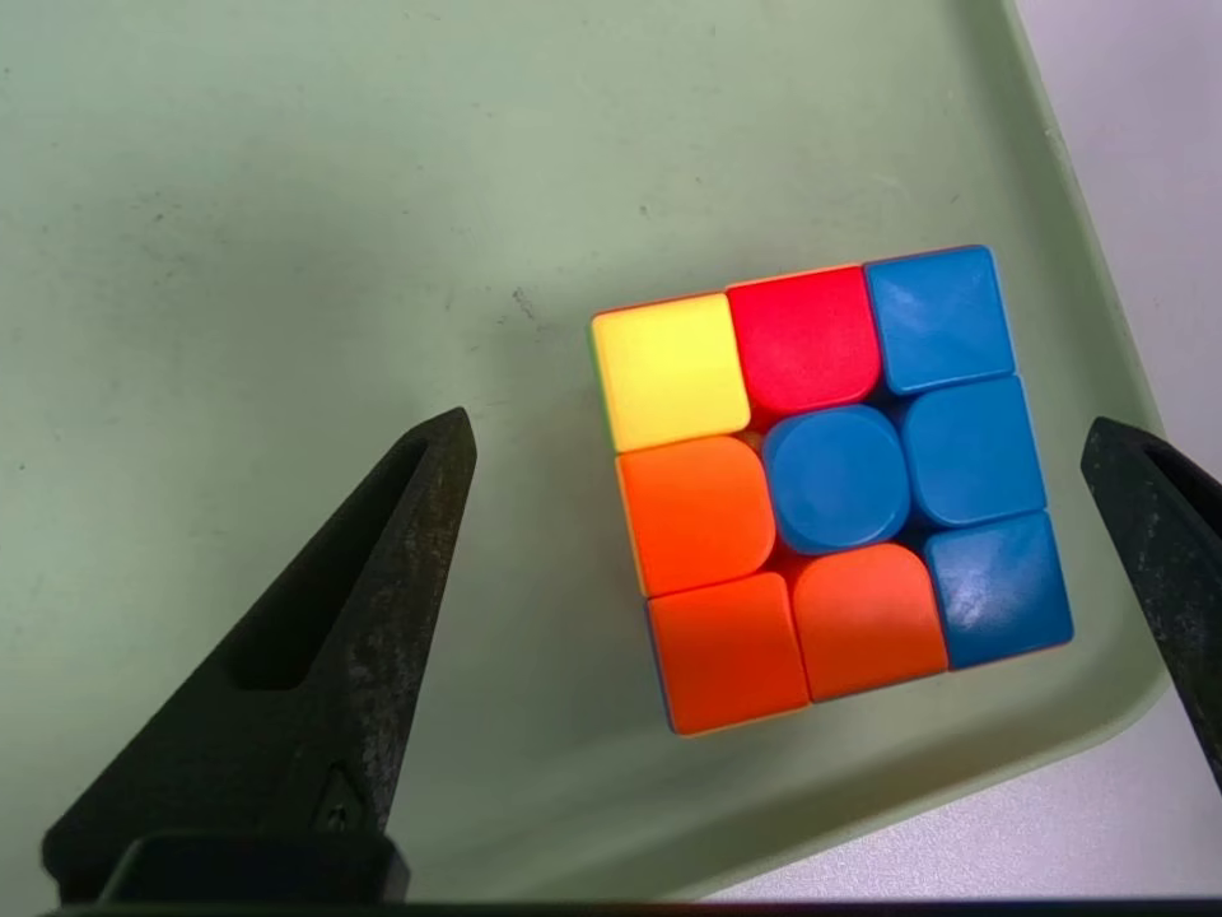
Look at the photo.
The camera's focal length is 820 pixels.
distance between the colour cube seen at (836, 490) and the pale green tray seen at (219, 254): 13 centimetres.
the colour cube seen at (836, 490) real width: 5 centimetres.
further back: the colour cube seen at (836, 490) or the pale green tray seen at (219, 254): The pale green tray.
